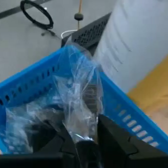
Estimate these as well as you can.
Q1. distance gripper fingertips→the blue bin at (32, 95) in cm?
A1. Something like 9.2 cm.

